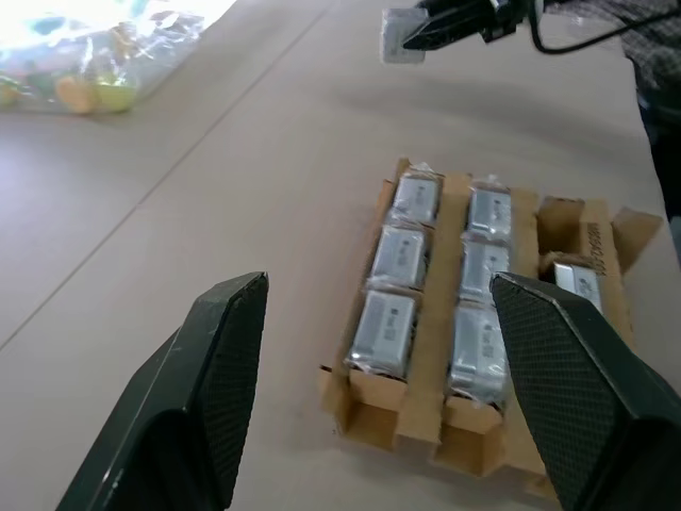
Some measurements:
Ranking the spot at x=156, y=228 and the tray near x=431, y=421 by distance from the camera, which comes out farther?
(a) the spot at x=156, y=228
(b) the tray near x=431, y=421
(a) the spot at x=156, y=228
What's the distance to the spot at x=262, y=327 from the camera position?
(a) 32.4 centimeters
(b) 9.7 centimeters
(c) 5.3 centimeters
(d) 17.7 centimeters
(b) 9.7 centimeters
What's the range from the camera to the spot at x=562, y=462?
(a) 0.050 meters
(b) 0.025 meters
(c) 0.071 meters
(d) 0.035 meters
(c) 0.071 meters
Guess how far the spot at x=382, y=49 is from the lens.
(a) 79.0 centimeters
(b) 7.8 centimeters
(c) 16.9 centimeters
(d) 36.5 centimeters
(d) 36.5 centimeters
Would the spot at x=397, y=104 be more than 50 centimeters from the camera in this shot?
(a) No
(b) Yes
(a) No
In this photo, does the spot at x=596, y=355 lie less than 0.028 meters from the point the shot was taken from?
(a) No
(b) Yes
(a) No
